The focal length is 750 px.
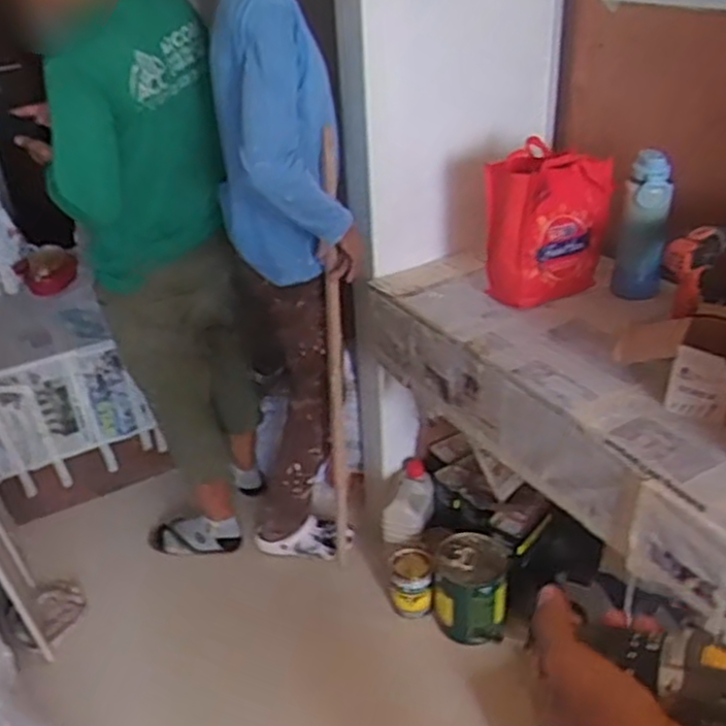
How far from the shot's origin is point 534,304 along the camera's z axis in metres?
1.416

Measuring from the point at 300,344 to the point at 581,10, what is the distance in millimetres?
863

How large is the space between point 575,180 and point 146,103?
79.8cm

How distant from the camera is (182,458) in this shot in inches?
72.65

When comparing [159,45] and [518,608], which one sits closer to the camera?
[159,45]

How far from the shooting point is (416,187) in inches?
74.01

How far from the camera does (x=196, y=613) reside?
1.792 meters

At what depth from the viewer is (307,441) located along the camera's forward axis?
1.820m

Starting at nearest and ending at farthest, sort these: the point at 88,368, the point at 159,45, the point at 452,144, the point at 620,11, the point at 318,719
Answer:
the point at 620,11 < the point at 159,45 < the point at 318,719 < the point at 452,144 < the point at 88,368

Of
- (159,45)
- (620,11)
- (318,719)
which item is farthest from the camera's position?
(318,719)

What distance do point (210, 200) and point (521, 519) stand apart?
3.140ft

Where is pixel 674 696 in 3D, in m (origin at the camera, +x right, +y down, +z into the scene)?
(0.181, 0.193, 0.437)

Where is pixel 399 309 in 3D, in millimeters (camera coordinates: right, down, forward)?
(74, -108, 1533)

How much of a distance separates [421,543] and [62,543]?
3.260ft

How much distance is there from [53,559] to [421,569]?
1.006 m

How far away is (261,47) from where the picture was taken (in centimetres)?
125.6

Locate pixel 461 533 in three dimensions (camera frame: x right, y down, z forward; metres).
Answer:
(0.221, 0.384, 1.694)

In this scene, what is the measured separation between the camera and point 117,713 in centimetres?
155.7

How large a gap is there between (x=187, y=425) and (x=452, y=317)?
2.447 feet

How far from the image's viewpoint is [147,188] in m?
1.497

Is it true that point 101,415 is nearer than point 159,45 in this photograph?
No

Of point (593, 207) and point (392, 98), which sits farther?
point (392, 98)

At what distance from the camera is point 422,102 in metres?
1.678
